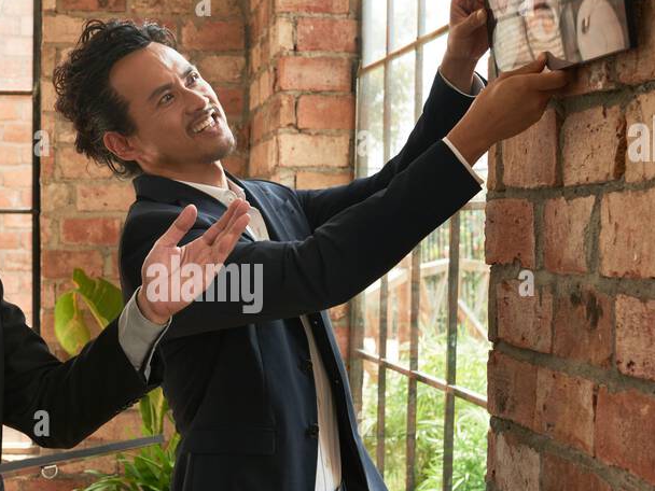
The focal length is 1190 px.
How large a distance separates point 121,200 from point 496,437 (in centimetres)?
256

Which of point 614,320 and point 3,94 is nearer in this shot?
point 614,320

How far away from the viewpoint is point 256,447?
1.61 m

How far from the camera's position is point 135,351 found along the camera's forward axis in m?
1.54

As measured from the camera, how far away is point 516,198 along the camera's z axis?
1521 mm

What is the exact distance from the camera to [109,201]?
3939mm

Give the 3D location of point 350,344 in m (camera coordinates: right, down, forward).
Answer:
(0.07, 0.28, 3.44)

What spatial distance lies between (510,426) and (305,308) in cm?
30

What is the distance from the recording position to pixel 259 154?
377 cm

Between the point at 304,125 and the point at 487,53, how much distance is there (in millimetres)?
1627

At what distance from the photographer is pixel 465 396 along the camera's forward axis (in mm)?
2495

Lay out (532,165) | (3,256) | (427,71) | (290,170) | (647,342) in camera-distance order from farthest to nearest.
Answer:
(3,256) → (290,170) → (427,71) → (532,165) → (647,342)

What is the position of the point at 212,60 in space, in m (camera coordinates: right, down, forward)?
(-0.38, -0.61, 4.00)

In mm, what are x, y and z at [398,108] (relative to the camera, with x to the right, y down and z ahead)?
(171, -338, 3028)

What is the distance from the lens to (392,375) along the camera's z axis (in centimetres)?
305

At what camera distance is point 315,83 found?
3.45 metres

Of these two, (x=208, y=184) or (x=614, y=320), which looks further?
(x=208, y=184)

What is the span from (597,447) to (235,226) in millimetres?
471

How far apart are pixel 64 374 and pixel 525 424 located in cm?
61

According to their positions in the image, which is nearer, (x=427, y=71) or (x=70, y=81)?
(x=70, y=81)

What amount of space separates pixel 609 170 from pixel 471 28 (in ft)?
1.35

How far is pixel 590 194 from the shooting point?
1331 mm

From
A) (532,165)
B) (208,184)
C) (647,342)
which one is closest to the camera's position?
(647,342)
